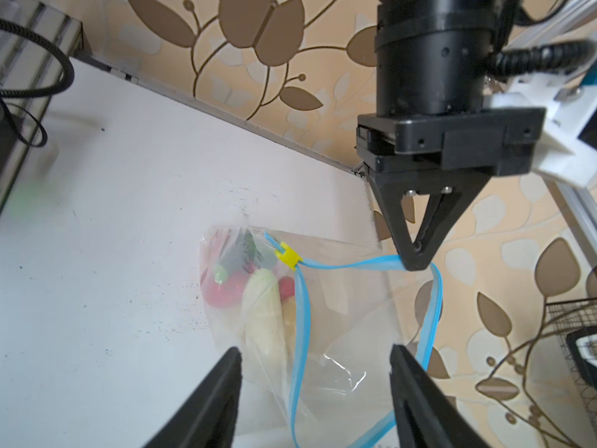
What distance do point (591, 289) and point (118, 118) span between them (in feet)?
2.704

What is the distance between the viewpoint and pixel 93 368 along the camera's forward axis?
309 mm

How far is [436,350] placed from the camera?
576 mm

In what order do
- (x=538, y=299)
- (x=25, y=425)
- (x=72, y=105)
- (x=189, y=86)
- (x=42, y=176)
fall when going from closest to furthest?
(x=25, y=425)
(x=42, y=176)
(x=72, y=105)
(x=538, y=299)
(x=189, y=86)

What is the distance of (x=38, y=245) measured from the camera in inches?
12.69

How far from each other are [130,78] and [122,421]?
517mm

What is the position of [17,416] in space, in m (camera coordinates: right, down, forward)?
(-0.270, 0.173, 0.270)

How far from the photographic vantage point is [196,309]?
38.9cm

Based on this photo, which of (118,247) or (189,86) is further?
(189,86)

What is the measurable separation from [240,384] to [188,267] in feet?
1.120

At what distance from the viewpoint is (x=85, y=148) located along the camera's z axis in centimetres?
38.7

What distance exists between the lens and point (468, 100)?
0.386ft

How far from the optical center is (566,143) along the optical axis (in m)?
0.131

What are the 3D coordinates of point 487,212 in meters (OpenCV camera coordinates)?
(0.420, -0.024, 0.528)

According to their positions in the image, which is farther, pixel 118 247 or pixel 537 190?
pixel 537 190

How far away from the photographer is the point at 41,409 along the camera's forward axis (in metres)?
0.279

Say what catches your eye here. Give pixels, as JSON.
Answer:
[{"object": "food", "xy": [241, 281]}, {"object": "zipper", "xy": [303, 306]}, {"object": "yellow slider", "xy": [288, 258]}]

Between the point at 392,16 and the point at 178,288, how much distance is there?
0.393 m
